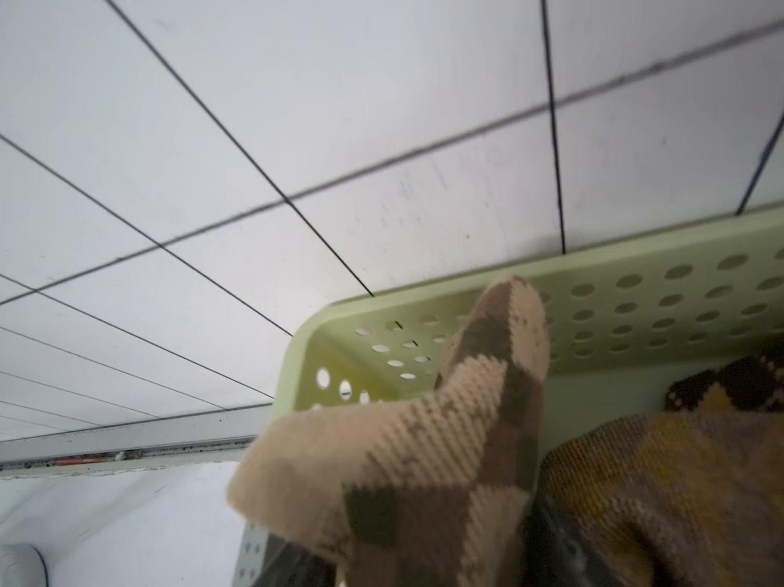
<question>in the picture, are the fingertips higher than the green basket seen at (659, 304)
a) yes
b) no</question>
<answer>b) no</answer>
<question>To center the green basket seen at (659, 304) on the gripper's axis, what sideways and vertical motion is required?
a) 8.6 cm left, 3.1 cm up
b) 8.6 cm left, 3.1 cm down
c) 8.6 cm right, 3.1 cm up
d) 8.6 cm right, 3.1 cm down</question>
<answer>c) 8.6 cm right, 3.1 cm up</answer>
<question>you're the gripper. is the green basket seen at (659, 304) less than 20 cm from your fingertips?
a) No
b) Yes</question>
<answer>b) Yes</answer>
